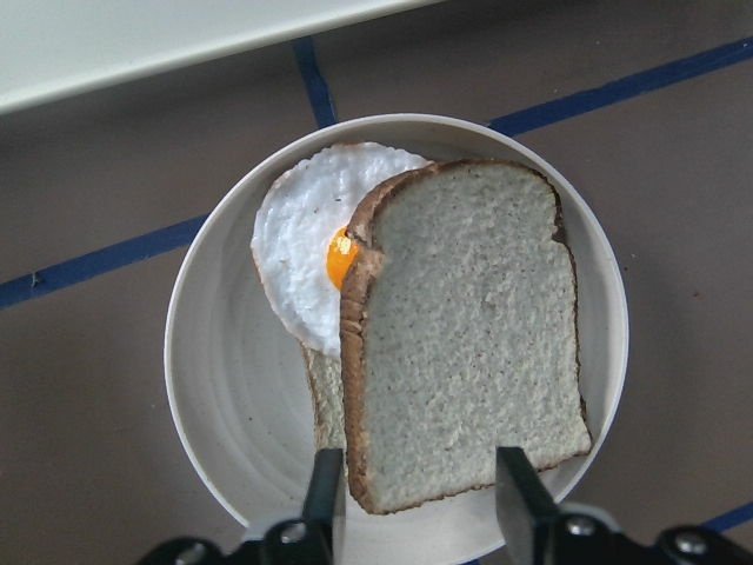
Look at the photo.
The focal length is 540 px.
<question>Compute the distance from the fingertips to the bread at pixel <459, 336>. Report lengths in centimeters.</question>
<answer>7.2</answer>
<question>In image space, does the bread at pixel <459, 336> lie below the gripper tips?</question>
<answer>no</answer>
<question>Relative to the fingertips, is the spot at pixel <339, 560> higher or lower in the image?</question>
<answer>lower</answer>
